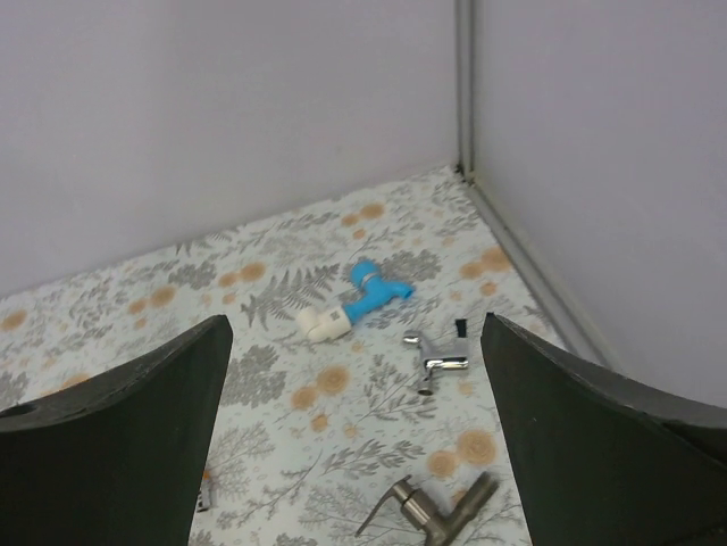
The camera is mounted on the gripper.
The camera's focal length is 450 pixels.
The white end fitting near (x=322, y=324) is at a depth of 55.9 centimetres.
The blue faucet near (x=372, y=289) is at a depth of 59.1 centimetres.
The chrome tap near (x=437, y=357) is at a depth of 51.3 centimetres.
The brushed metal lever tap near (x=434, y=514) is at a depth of 40.7 centimetres.
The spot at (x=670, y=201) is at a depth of 37.4 centimetres.
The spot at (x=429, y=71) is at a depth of 66.8 centimetres.
